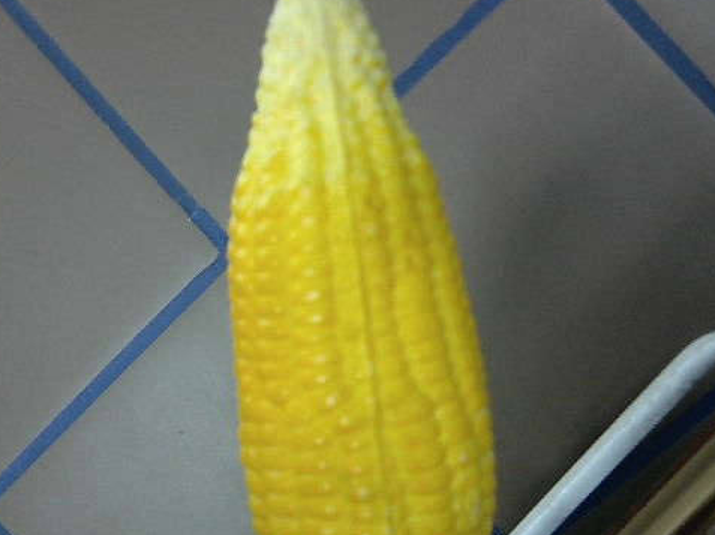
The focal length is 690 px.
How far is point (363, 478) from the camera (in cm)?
11.2
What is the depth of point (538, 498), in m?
0.392
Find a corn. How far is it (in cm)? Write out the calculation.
Location: (367, 433)
Opposite edges: (234, 344), (474, 328)
Size in pixels = sqrt((474 - 234)**2 + (344 - 328)**2) = 241 px
True size ~ 4.1 cm
Depth = focal length * true size / size in pixels = 690 * 4.1 / 241 = 11.7 cm
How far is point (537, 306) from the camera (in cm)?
38.0
